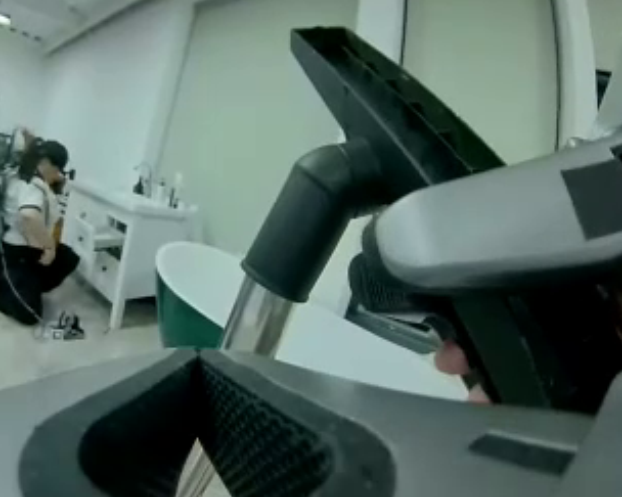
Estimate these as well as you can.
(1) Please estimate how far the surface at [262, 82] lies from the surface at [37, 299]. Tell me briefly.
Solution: The surface at [262, 82] and the surface at [37, 299] are 1985 millimetres apart.
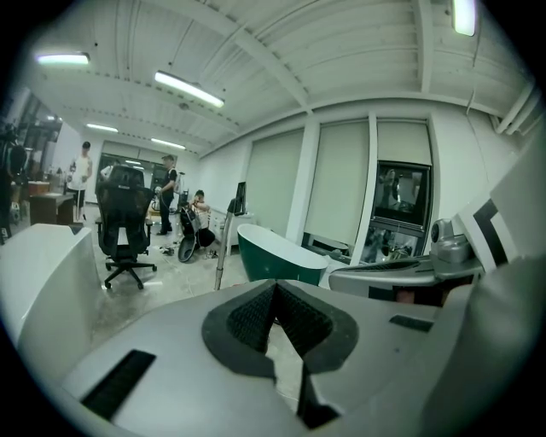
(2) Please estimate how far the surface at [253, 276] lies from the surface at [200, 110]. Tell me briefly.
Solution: The surface at [253, 276] and the surface at [200, 110] are 3366 millimetres apart.
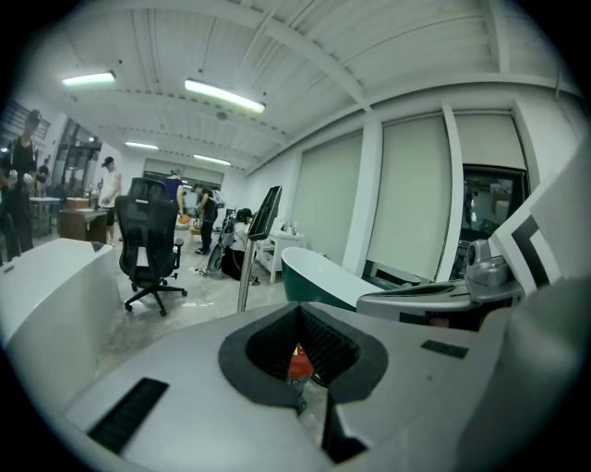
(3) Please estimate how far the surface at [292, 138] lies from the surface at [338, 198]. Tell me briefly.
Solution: The surface at [292, 138] and the surface at [338, 198] are 1812 millimetres apart.
